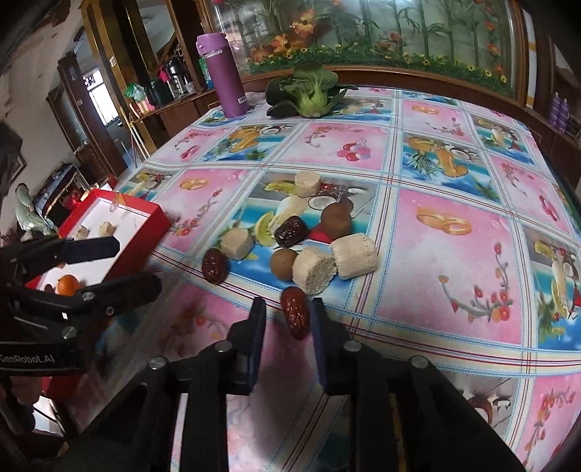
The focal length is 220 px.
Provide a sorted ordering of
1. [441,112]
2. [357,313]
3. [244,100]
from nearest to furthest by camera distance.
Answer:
1. [357,313]
2. [441,112]
3. [244,100]

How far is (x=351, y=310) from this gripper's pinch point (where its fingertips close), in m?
0.04

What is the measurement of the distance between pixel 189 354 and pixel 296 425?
0.276ft

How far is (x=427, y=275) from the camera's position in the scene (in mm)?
131

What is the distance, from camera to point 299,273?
0.13 m

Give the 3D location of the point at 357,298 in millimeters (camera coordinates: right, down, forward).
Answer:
(44, 34, 134)

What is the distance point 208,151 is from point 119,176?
141.56 inches

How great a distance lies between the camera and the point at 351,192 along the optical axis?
19.5cm

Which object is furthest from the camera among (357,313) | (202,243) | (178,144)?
(178,144)

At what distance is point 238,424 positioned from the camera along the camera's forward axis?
0.315 feet

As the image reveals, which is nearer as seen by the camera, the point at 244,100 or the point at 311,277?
the point at 311,277

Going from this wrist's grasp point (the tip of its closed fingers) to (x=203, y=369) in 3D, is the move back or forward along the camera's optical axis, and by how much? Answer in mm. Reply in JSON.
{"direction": "back", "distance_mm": 66}

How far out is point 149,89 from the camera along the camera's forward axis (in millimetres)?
1093

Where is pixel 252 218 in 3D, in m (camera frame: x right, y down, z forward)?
(-0.032, -0.024, 0.201)

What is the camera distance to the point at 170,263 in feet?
0.62

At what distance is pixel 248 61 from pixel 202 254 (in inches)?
56.09

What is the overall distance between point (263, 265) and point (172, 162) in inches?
12.19

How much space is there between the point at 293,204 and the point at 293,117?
0.24 meters

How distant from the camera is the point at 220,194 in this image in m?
0.24

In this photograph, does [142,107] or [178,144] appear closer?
[178,144]

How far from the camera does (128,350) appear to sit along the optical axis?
0.14m

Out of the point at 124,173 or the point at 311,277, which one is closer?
the point at 311,277

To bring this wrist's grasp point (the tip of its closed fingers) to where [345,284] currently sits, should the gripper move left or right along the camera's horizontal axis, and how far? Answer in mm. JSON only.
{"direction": "right", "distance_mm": 37}

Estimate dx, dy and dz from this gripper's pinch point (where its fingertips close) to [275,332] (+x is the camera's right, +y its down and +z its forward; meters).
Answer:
(-0.009, 0.017, 0.002)

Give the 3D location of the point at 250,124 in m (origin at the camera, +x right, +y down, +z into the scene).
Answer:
(-0.069, -0.226, 0.371)

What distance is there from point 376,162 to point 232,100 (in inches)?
14.64

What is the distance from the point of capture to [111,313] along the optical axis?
81 millimetres
